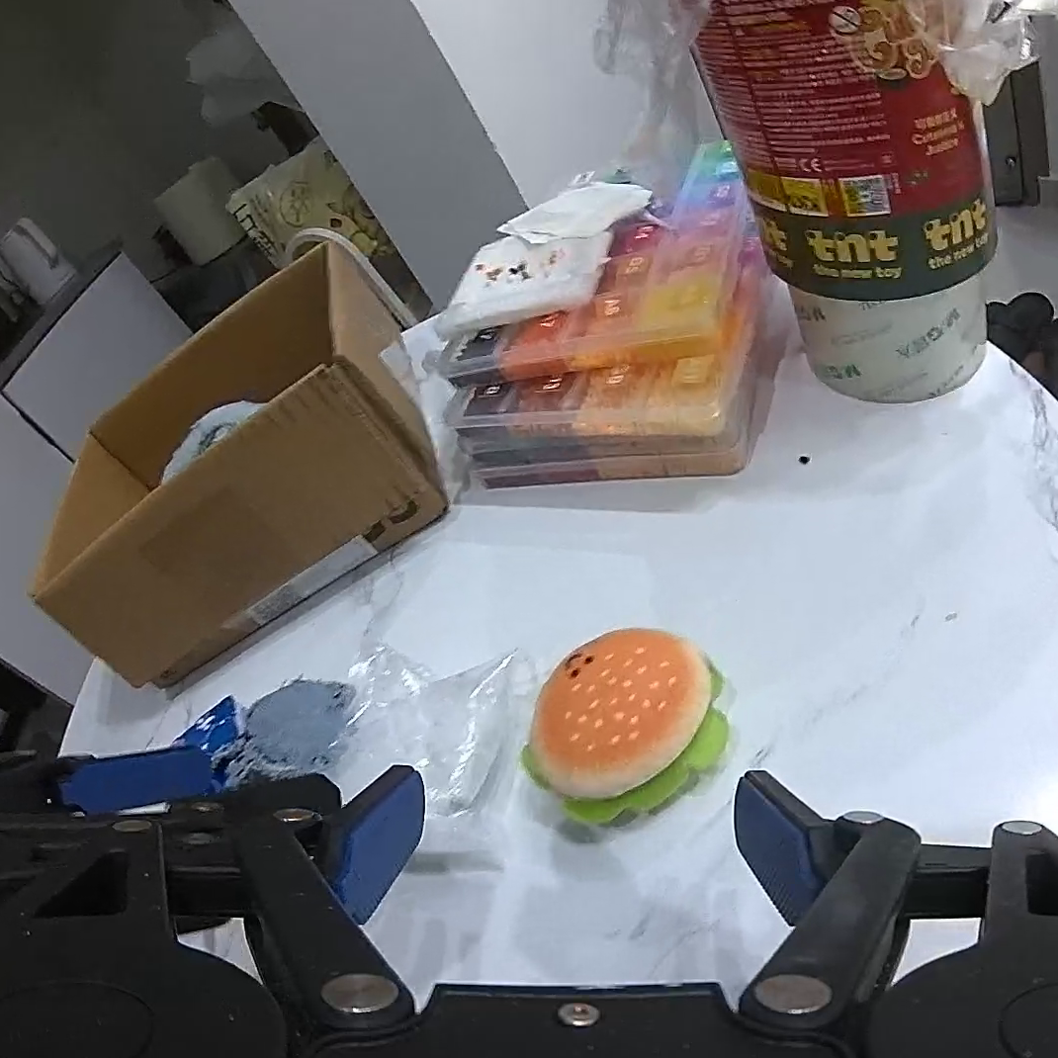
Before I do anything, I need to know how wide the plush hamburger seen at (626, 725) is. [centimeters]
Probably around 6.1 centimeters.

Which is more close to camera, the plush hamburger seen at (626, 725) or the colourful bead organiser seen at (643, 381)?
Should be the plush hamburger.

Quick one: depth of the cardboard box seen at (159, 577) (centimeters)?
30.2 centimeters or so.

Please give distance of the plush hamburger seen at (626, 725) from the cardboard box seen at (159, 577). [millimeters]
I'd say 232 millimeters.

